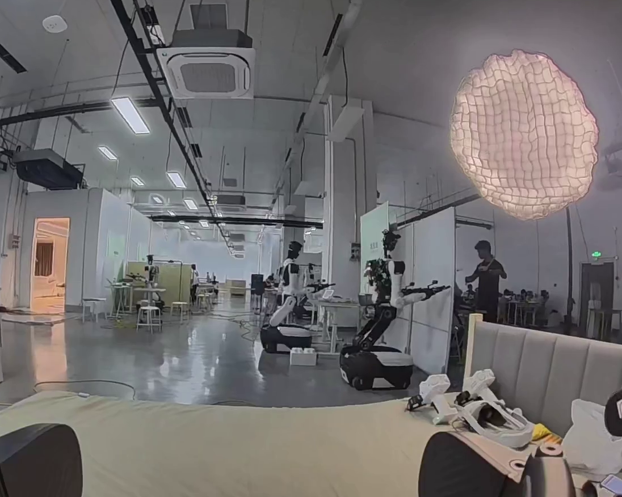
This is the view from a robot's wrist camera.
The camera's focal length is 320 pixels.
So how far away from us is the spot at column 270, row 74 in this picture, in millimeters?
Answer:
6026 millimeters.
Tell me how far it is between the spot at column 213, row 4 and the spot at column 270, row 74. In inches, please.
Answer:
84.3 inches.
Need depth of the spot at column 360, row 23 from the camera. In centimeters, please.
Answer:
458.4 centimeters.
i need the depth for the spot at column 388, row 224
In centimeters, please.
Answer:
417.4 centimeters.
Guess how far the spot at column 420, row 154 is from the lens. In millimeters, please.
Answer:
8210 millimeters.
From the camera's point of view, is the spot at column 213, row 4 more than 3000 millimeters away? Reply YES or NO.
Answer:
YES.
